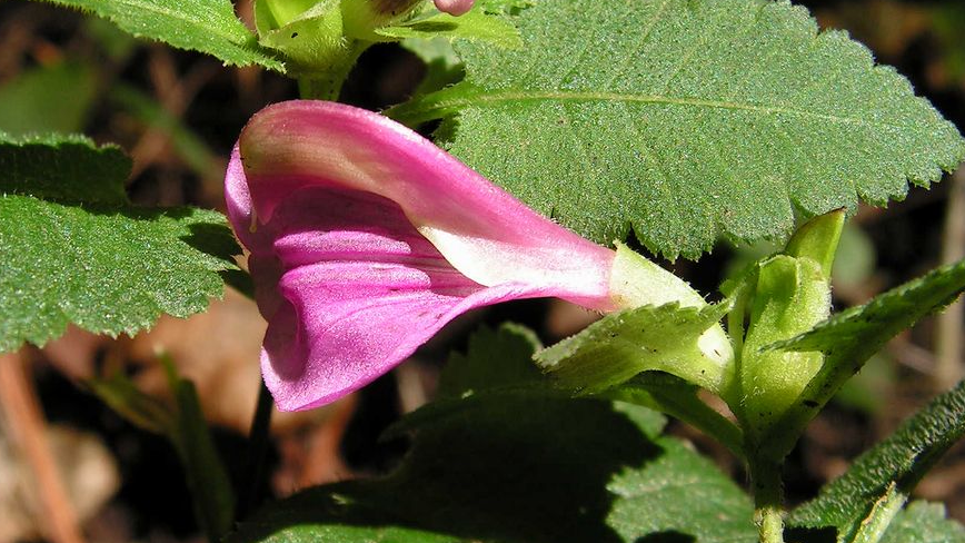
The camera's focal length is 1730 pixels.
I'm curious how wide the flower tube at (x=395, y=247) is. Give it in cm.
about 1.2 centimetres

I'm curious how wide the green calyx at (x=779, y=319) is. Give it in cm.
about 0.5 centimetres

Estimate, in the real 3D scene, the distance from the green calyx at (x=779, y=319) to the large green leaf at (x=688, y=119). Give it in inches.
about 0.5 inches

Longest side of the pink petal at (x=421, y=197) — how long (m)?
about 0.020 metres

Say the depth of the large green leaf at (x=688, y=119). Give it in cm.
about 8.7 centimetres

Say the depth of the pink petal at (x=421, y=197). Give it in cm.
about 8.2 centimetres

